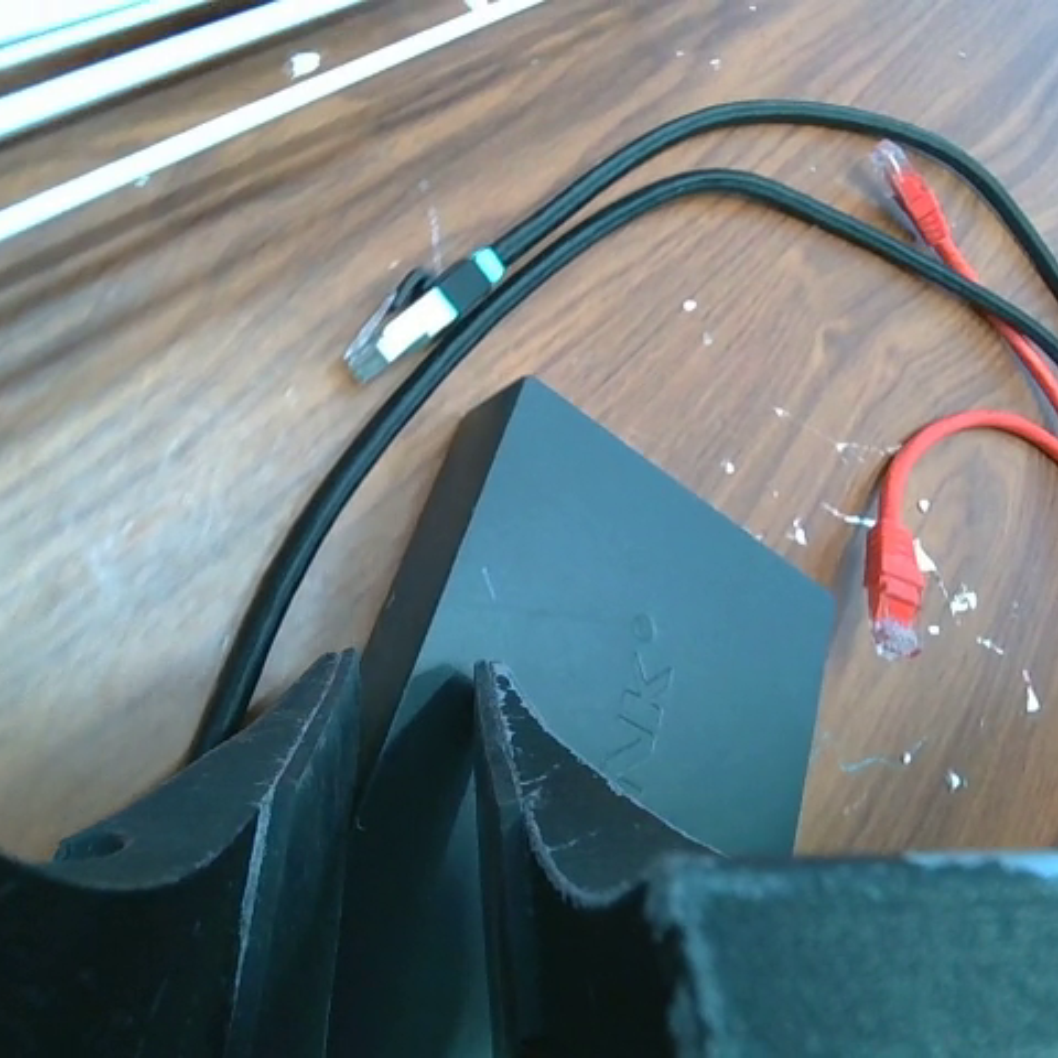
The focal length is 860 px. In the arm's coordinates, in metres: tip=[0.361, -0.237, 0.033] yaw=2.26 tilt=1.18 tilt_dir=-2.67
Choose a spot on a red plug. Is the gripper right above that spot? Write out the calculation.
Red plug: at (893, 567)
Spot straight below the gripper: (416, 677)
Offset right in the image: about 0.158 m
Offset up in the image: about 0.042 m
Image right, in the arm's axes = (cos(yaw), sin(yaw)) = (cos(2.26), sin(2.26)) = (-0.636, 0.772)
Image up, in the arm's axes = (-sin(yaw), cos(yaw)) = (-0.772, -0.636)
Move = offset right * image right + offset up * image up = 0.158 * (-0.636, 0.772) + 0.042 * (-0.772, -0.636) = (-0.133, 0.095) m
New position = tip + move = (0.361, -0.237) + (-0.133, 0.095) = (0.228, -0.142) m
Distance to move = sqrt((-0.133)^2 + 0.095^2) = 0.163 m
Lined up (within 0.02 m)? 0.163 >= 0.02, so no
